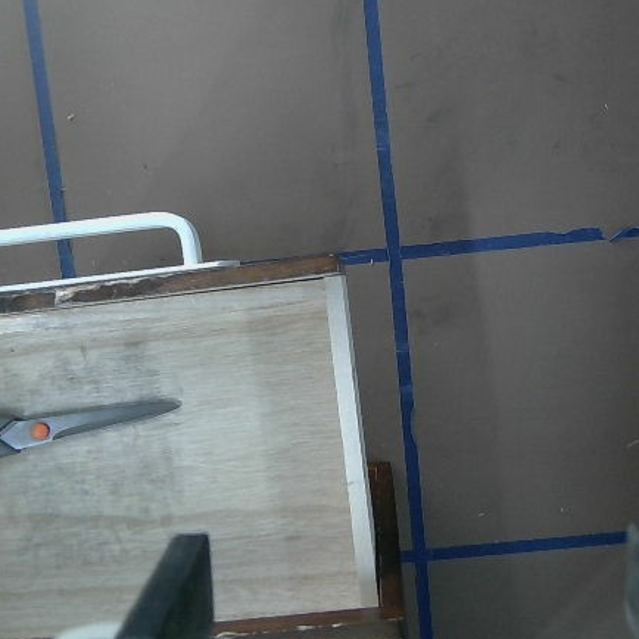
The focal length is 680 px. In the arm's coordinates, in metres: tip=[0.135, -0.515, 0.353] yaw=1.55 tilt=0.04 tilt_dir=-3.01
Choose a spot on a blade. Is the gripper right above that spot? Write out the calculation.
Blade: at (31, 432)
Going straight down, the gripper lands at: (386, 340)
Offset right in the picture ≈ -0.210 m
Offset up in the picture ≈ -0.034 m
Picture right, in the arm's axes = (cos(yaw), sin(yaw)) = (cos(1.55), sin(1.55)) = (0.021, 1.000)
Picture up, in the arm's axes = (-sin(yaw), cos(yaw)) = (-1.000, 0.021)
Move = offset right × picture right + offset up × picture up = -0.210 × (0.021, 1.000) + (-0.034) × (-1.000, 0.021) = (0.030, -0.211) m
New position = tip + move = (0.135, -0.515) + (0.030, -0.211) = (0.165, -0.726) m
Distance to move = √(0.030² + (-0.211)²) = 0.213 m
Lined up (within 0.02 m)? 0.213 ≥ 0.02, so no
